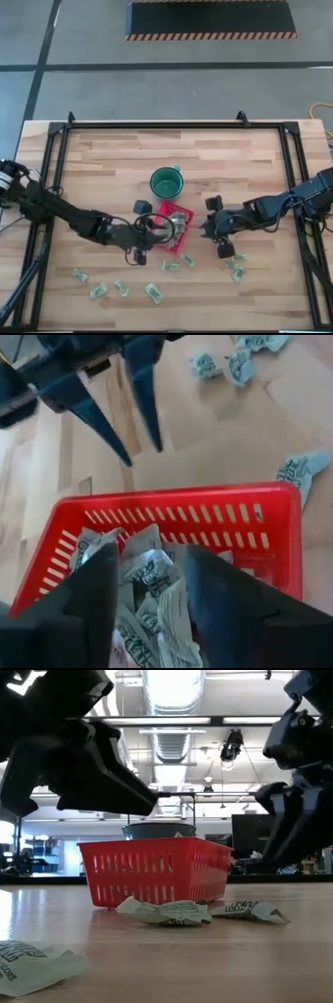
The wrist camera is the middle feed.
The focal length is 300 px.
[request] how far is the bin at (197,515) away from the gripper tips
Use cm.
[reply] ~7.2 centimeters
